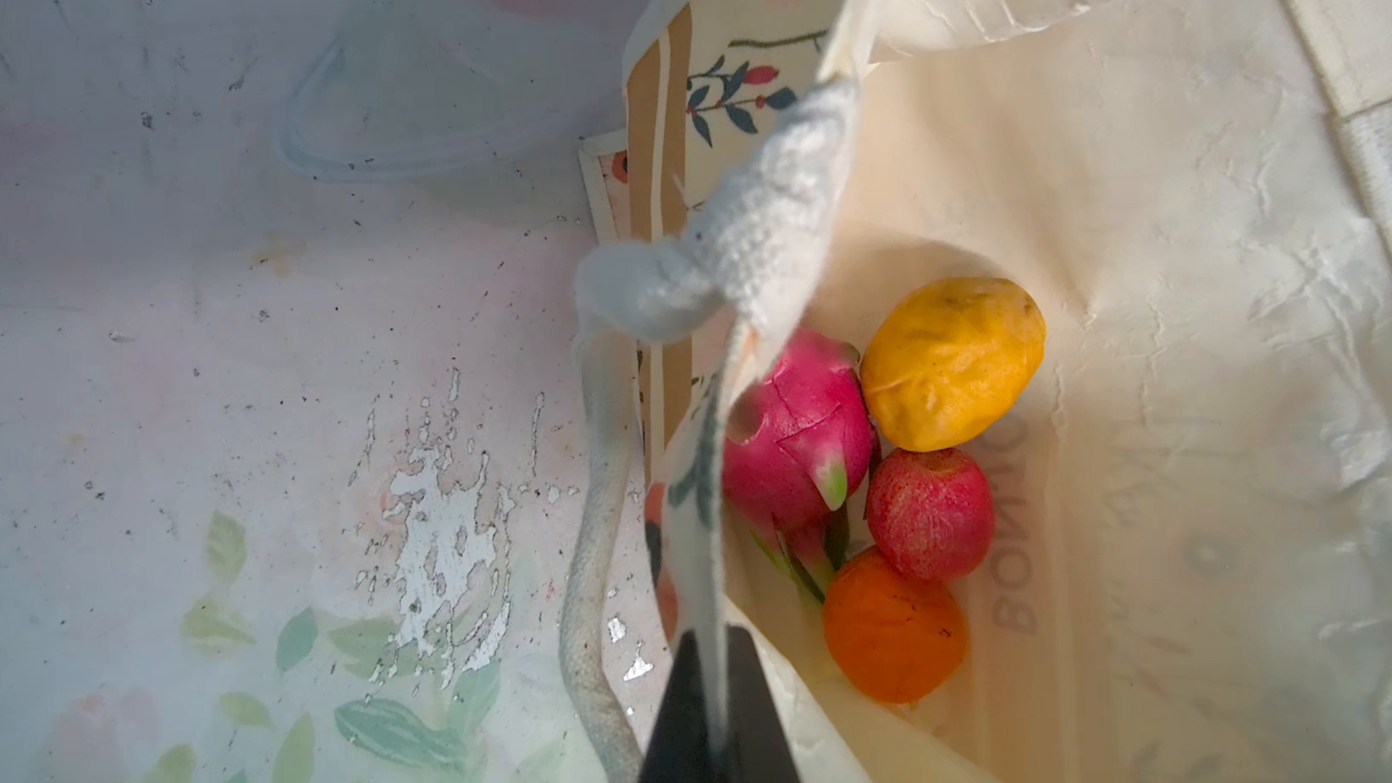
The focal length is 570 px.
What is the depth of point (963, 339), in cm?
23.4
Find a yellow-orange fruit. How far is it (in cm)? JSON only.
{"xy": [950, 363], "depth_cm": 23.2}
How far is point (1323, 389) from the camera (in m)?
0.219
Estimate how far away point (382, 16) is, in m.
0.315
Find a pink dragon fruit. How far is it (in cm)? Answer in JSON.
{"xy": [787, 439], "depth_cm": 23.5}
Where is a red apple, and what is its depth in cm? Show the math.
Pixel: (929, 513)
Opposite edges: (866, 515), (995, 515)
Size in pixels = 995 − 866 = 129 px
True size ≈ 5.4 cm
Depth = focal length × true size / size in pixels = 570 × 5.4 / 129 = 23.9 cm
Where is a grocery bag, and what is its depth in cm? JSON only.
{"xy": [1064, 166], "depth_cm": 23.3}
